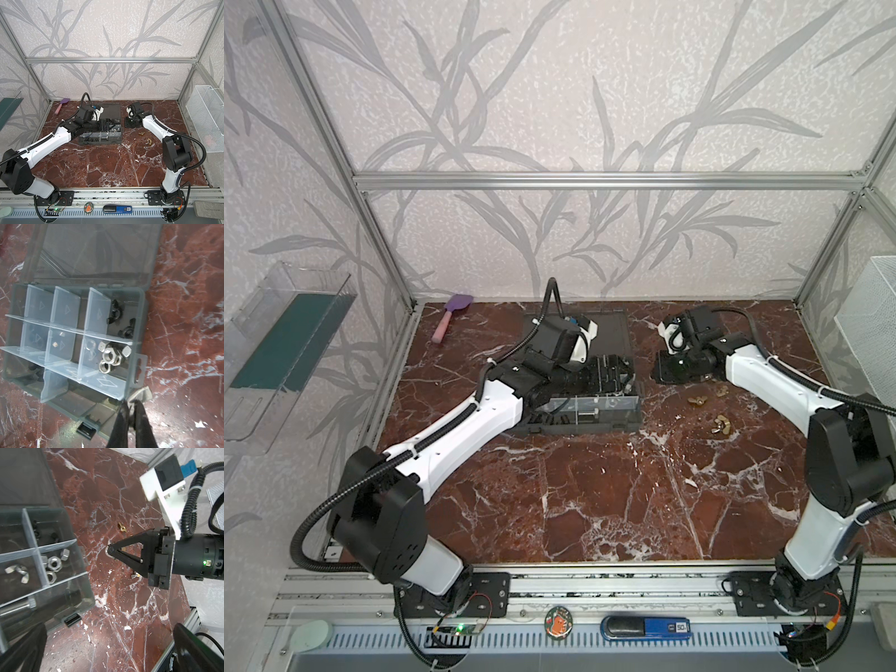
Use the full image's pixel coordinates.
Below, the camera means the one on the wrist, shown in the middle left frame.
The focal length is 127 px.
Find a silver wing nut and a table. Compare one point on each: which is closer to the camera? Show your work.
Silver wing nut: pixel (141, 394), depth ≈ 9.9 cm
Table: pixel (207, 282), depth ≈ 17.4 cm
Depths: 9.9 < 17.4
Closer: silver wing nut
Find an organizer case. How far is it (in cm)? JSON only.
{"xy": [139, 332], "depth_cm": 16.4}
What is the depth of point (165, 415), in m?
0.19
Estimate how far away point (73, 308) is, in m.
0.24
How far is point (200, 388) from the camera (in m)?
0.17
